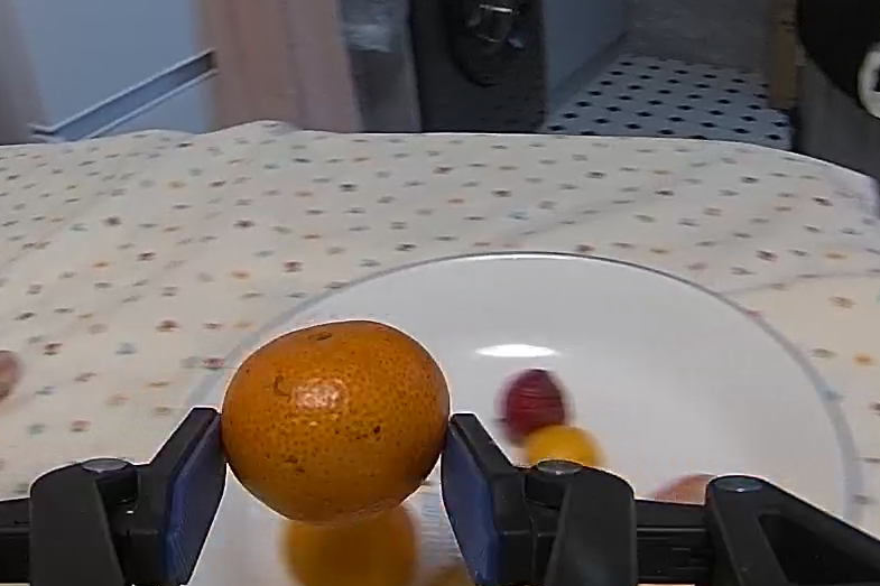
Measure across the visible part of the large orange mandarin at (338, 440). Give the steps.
Physical size ≈ 3.3 cm
Edge pixels: (323, 325), (349, 520)
Apparent size = sqrt((349 - 323)^2 + (520 - 325)^2) = 197 px
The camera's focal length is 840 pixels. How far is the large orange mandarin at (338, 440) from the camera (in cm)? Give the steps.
Depth = focal length * physical size / apparent size = 840 * 3.3 / 197 = 14.1 cm
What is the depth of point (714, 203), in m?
0.406
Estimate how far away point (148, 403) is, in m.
0.329
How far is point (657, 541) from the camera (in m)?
0.086
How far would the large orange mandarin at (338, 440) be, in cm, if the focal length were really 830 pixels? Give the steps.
Depth = focal length * physical size / apparent size = 830 * 3.3 / 197 = 13.9 cm
